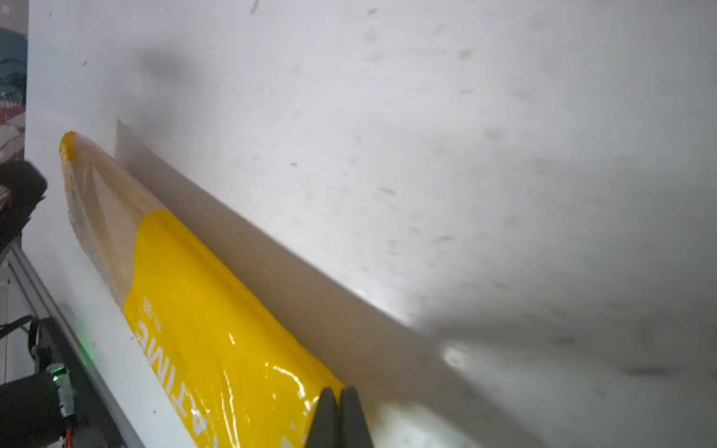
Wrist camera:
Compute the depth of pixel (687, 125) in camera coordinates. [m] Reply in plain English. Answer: The distance between the lens and pixel (687, 125) is 0.075 m.
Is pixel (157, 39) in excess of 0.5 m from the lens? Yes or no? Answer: No
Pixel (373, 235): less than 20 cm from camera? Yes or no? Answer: Yes
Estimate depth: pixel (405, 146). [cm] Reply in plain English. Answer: From the lens, pixel (405, 146) is about 10.9 cm away.
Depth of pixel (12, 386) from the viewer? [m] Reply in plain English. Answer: Looking through the camera, pixel (12, 386) is about 0.264 m away.
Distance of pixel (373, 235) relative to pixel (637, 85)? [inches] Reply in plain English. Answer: distance from pixel (637, 85) to pixel (373, 235) is roughly 3.1 in
